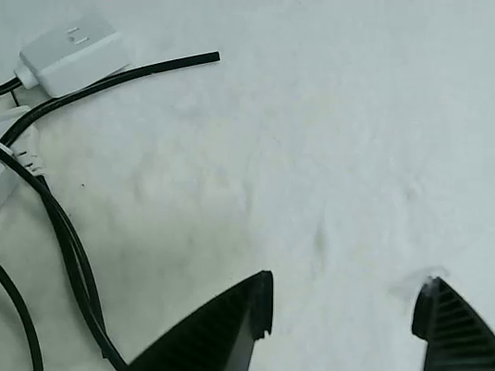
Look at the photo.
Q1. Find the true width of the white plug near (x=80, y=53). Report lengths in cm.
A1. approx. 3.7cm

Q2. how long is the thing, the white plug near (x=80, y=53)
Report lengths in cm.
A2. approx. 5.8cm

